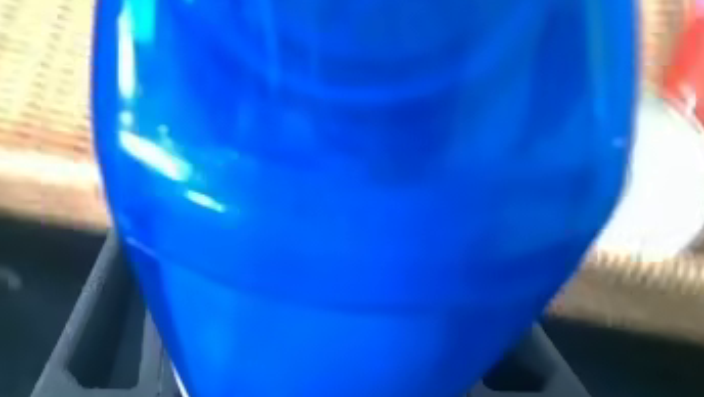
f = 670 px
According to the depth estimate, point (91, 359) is 85 millimeters from the camera.
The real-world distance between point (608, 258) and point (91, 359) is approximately 167 millimeters.
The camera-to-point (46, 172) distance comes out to 225 millimeters.
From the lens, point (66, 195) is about 236 millimeters away.
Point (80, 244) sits 283 millimeters from the camera.
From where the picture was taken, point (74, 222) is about 277 millimeters away.
